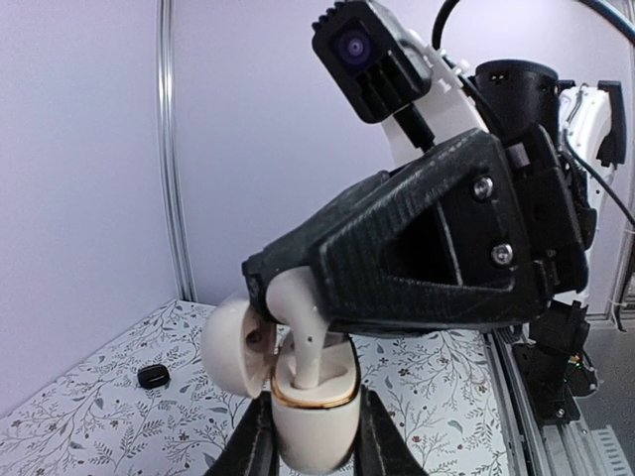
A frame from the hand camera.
1. What is the distance between the camera and the spot at (x=472, y=371)? (Unit: inches) Return JSON.
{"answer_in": 18.7}
2. The spot at (x=538, y=15) or the earbud at (x=303, y=332): which one is farther away from the camera? Return JSON.
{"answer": "spot at (x=538, y=15)"}
3. How far back from the lens is the cream charging case at (x=316, y=417)? (Unit: inches) Return JSON.
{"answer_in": 2.6}
